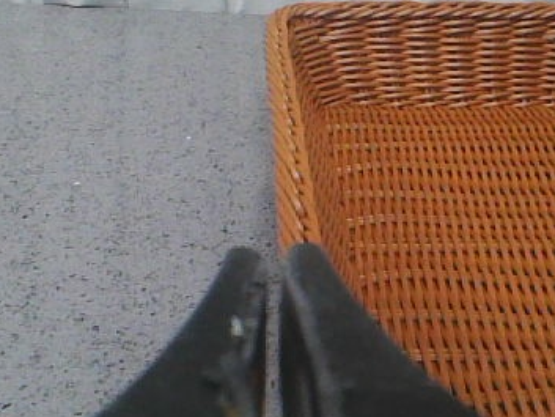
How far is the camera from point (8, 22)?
22.75 inches

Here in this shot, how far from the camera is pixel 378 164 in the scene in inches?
16.47

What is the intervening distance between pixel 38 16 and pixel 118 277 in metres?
0.316

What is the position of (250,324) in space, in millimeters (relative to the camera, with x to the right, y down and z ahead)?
(-3, 13, 88)

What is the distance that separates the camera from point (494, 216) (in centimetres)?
38.6

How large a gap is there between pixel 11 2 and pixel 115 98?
0.187m

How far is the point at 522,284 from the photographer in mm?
347

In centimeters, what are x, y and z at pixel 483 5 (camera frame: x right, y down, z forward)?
(12.6, -12.4, 46.6)

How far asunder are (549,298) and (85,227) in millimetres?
216

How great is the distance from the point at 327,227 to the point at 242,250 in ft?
0.677

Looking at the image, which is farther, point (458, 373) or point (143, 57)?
point (143, 57)

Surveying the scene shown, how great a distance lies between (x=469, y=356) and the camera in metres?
0.309

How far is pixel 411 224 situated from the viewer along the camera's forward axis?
37.7 cm

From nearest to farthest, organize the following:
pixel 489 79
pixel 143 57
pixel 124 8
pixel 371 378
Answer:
pixel 371 378 → pixel 489 79 → pixel 143 57 → pixel 124 8

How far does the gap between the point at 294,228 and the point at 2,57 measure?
34.2 centimetres

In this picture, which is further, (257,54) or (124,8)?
(124,8)

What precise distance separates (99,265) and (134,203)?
4.9 cm

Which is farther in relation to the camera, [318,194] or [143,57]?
[143,57]

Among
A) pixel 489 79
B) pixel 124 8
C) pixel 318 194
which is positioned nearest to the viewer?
pixel 318 194

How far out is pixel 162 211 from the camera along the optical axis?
0.397 metres

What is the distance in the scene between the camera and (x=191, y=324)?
8.8cm

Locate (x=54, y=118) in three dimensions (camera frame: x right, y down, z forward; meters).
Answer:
(-0.135, -0.054, 0.467)

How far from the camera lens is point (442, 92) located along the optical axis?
0.476 meters
